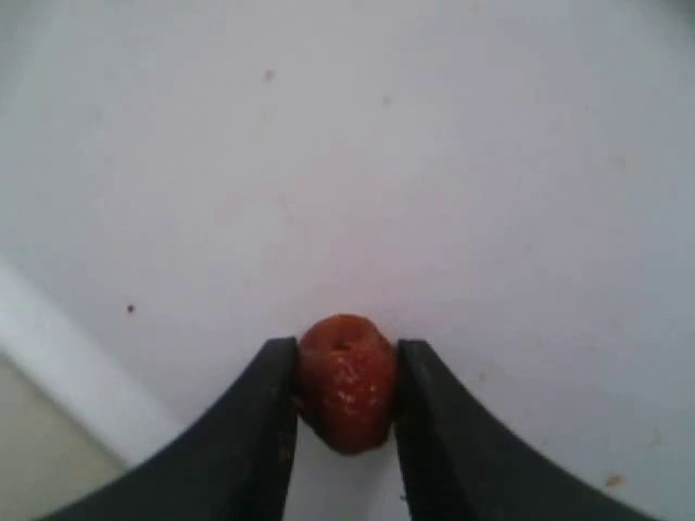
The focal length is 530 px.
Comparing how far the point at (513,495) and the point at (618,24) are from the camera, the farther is the point at (618,24).
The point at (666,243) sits 10.2 cm from the camera.
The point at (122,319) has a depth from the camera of 14.8 cm.
